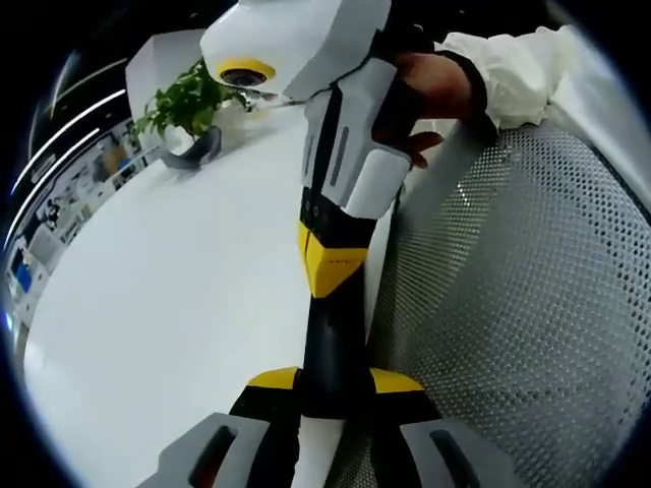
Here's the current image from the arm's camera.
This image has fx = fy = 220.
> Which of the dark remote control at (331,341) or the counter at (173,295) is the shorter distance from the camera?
The dark remote control is the nearer one.
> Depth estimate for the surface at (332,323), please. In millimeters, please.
That's 117 mm.
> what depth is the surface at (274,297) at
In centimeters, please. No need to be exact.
Somewhere near 16 cm.
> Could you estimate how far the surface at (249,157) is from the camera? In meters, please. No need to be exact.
The depth is 0.40 m.
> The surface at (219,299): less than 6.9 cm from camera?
No.
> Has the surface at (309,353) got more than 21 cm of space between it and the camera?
No.
